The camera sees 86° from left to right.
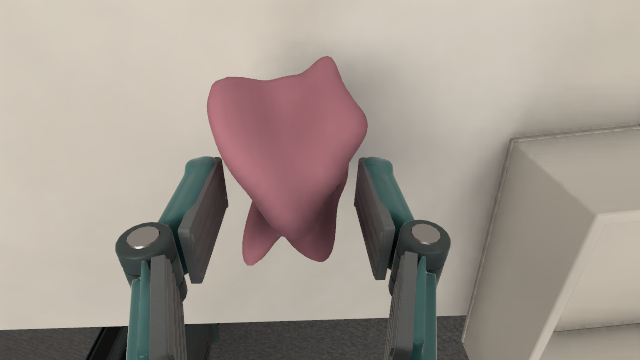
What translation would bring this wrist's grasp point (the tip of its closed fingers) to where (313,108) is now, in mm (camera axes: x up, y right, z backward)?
(33, 9, 11)

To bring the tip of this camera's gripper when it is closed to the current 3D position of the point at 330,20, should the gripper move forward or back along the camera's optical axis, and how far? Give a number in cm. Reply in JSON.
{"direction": "forward", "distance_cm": 6.6}

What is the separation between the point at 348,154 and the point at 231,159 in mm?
41

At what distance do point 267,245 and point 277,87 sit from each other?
70 mm

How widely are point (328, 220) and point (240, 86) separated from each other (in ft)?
0.213

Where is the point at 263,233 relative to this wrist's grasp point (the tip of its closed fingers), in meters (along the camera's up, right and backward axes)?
(-0.016, -0.014, -0.018)

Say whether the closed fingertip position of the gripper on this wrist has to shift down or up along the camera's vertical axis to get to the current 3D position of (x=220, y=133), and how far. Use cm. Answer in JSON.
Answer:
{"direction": "up", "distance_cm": 2.2}

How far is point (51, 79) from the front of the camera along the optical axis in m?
0.212

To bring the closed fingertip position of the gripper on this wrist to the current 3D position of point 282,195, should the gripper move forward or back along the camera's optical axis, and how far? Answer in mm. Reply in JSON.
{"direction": "back", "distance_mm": 24}

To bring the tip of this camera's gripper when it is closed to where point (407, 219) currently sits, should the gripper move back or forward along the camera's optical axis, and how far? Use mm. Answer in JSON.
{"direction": "back", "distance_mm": 27}

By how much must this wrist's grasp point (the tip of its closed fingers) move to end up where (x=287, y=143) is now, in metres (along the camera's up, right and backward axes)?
(0.020, 0.000, 0.014)

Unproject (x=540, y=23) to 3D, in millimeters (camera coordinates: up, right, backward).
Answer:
(95, 134, -209)

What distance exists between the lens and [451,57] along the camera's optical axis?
8.57 inches

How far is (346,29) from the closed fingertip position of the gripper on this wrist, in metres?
0.122

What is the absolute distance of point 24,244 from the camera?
284 millimetres

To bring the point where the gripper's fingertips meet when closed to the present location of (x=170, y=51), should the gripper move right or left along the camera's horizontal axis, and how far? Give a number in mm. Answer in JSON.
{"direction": "left", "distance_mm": 78}

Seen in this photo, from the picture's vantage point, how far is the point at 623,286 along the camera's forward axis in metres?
0.348

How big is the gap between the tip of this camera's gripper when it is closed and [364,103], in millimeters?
120

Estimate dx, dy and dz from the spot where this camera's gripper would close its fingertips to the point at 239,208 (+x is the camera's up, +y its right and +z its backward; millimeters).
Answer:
(-15, -53, -139)

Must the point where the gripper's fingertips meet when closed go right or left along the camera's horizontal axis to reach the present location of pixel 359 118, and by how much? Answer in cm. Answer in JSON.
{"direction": "right", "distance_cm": 2.5}
